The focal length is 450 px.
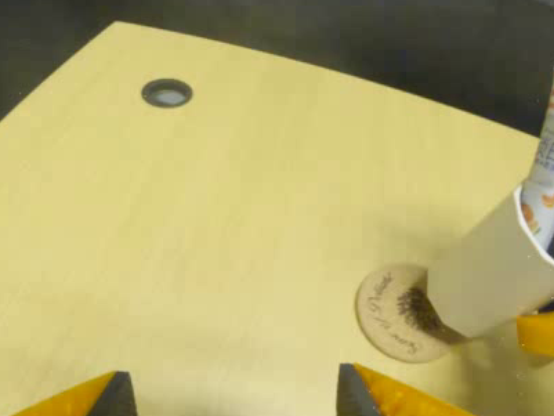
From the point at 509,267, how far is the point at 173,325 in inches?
9.83

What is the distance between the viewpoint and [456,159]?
54.0cm

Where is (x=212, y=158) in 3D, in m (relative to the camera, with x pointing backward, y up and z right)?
(-0.443, 0.058, -0.066)

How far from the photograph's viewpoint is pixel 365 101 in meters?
0.580

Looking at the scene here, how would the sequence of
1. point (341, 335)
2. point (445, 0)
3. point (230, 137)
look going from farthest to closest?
point (445, 0)
point (230, 137)
point (341, 335)

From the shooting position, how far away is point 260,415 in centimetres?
28.7

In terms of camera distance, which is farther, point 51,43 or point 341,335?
point 51,43

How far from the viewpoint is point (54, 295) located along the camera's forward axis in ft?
1.003

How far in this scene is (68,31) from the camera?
2.385 ft

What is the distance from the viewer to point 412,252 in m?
0.424

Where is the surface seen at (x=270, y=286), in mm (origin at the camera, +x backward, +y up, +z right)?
(-363, -75, -5)

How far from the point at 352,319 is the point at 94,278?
217mm

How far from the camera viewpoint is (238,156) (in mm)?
454

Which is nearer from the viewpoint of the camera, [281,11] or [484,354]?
[484,354]

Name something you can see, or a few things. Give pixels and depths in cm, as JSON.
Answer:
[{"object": "white cup", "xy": [499, 274], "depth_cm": 28.1}, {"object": "round coaster", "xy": [390, 317], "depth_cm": 36.4}, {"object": "light wooden table", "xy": [119, 228], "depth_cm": 36.2}]

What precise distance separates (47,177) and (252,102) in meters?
0.264

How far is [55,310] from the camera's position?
0.298 meters

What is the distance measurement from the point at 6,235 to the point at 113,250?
9.9cm
